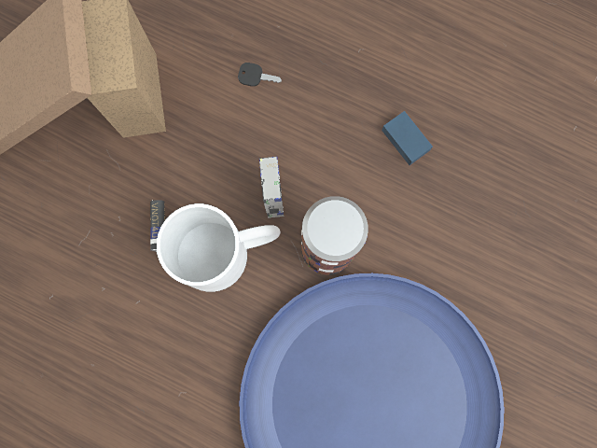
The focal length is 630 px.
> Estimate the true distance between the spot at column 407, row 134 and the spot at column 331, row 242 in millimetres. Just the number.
192
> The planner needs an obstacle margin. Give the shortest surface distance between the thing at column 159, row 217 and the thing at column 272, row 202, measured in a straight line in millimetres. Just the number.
102
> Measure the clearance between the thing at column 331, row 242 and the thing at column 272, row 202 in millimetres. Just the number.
29
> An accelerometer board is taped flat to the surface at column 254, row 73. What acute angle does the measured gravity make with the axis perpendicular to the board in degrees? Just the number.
0
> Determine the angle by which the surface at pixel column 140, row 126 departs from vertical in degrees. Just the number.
0
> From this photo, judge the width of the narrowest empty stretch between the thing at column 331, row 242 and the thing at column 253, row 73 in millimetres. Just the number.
156
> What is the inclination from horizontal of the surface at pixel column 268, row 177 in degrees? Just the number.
0
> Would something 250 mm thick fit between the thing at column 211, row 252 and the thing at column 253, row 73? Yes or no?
No.
